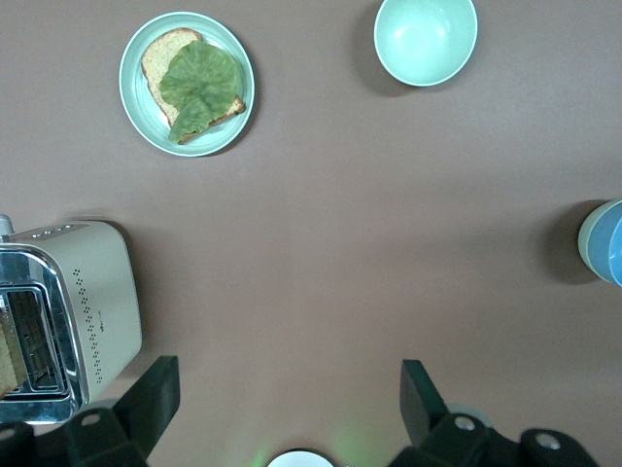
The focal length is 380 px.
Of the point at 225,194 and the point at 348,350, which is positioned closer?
the point at 225,194

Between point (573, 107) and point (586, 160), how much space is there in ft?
0.27

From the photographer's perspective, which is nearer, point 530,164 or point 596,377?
point 530,164

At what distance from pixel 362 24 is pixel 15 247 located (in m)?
0.54

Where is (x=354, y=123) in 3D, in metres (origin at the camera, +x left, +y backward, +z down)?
(-0.061, -0.571, -0.174)

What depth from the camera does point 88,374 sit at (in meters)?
0.50

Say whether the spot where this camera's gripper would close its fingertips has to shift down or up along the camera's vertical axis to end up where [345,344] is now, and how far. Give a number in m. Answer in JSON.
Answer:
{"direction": "down", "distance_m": 0.124}

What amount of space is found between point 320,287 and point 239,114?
0.30 m

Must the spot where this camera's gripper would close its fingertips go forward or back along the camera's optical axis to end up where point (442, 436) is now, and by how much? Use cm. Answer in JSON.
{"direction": "back", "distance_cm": 6.5}

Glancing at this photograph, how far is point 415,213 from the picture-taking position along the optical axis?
1.964ft

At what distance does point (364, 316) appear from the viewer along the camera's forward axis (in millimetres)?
641

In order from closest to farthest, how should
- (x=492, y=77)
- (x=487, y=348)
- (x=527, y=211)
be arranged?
(x=492, y=77) → (x=527, y=211) → (x=487, y=348)

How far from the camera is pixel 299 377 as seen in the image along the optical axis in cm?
67.1

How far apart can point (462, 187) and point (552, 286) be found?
0.23 metres

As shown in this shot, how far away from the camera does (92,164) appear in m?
0.60

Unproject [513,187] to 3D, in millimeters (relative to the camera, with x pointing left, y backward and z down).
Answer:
(-312, -585, -79)

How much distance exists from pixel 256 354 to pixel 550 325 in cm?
50.8

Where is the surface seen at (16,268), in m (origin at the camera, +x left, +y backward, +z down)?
(0.360, -0.451, 0.037)

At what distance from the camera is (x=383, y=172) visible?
0.59 m

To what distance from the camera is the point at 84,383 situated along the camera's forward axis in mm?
493

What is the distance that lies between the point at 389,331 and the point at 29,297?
1.731ft

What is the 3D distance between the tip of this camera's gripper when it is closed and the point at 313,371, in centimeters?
53.3

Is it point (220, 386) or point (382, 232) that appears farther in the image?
point (220, 386)

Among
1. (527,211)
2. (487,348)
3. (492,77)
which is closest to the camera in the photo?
(492,77)

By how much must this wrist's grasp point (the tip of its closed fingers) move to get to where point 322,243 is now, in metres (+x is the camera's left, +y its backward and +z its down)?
(-0.023, -0.450, -0.052)

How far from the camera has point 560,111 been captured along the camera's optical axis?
558 millimetres

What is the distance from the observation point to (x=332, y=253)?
2.026 feet
